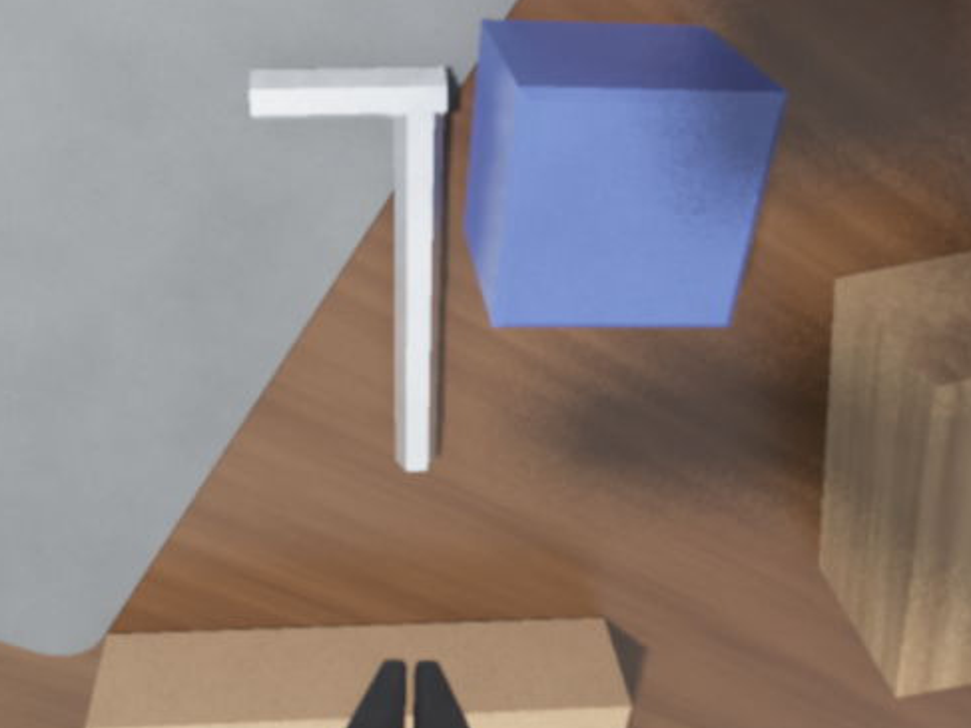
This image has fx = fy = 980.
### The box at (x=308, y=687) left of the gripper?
Yes.

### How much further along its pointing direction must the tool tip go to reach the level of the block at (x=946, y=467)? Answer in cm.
Roughly 7.3 cm.

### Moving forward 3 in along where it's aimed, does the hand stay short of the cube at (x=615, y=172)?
No.

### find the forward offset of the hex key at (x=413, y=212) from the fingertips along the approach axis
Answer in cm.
Roughly 7.9 cm.

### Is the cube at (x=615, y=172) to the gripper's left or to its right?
Right.

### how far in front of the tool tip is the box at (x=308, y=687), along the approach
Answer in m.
Roughly 0.110 m.

